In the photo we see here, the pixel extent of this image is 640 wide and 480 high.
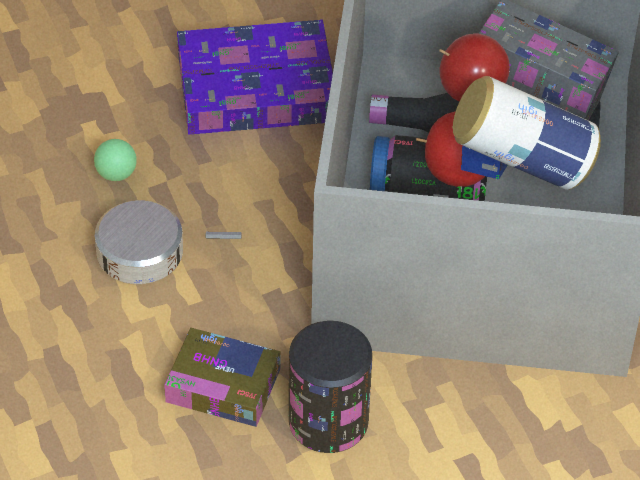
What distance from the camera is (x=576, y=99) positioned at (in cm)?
209.4

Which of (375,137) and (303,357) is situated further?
(375,137)

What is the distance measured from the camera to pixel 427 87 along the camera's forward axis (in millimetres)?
2261

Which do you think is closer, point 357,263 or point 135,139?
point 357,263

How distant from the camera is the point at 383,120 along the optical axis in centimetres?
218.8

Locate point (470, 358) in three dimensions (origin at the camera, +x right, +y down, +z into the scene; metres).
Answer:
(0.142, 0.112, 2.033)

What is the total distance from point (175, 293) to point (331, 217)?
24.7 centimetres

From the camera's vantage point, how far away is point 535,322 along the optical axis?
1980 mm

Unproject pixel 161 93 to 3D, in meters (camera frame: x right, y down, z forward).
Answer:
(-0.166, -0.154, 2.254)

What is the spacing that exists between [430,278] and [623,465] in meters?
0.246

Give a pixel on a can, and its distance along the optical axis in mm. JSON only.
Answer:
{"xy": [526, 133], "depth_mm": 1916}

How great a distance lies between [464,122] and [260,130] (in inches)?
13.76

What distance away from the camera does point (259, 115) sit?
7.242ft

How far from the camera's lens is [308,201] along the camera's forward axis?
2161mm

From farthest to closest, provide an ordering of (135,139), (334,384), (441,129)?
(135,139), (441,129), (334,384)

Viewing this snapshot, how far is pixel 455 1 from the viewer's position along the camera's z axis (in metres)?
2.219

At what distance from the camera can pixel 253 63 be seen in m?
2.237

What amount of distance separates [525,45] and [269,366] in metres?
0.409
